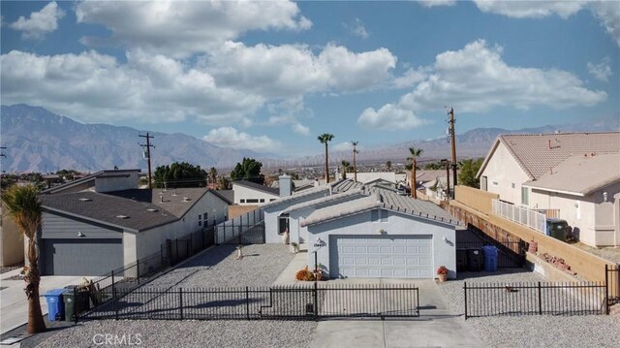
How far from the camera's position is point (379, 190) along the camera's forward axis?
104 ft

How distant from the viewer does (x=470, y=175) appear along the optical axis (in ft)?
195

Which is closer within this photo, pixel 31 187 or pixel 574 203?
pixel 31 187

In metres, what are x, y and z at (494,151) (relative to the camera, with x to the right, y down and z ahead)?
(16.10, -1.94, 43.25)

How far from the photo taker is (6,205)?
16.2 m

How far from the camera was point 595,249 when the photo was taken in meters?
24.2

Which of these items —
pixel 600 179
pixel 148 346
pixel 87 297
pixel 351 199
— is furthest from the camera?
pixel 351 199

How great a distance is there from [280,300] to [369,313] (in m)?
3.58

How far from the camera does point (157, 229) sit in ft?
88.9

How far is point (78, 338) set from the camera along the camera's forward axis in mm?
15602

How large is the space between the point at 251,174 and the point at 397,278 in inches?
2349

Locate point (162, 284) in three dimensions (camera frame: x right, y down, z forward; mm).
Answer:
(-6575, 4915, 22062)

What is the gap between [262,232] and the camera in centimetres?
3359

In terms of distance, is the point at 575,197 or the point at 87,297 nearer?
the point at 87,297

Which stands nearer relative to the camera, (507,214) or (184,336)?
(184,336)

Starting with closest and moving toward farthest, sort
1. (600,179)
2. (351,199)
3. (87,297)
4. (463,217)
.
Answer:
1. (87,297)
2. (600,179)
3. (351,199)
4. (463,217)

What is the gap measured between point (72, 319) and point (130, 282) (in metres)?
5.86

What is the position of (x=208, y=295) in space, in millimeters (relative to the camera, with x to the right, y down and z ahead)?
(-4033, 4824, 19750)

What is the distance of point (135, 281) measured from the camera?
76.1ft

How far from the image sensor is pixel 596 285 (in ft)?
54.7

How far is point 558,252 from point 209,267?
16.7 metres

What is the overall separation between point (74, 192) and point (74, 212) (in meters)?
7.94

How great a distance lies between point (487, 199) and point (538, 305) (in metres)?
23.4
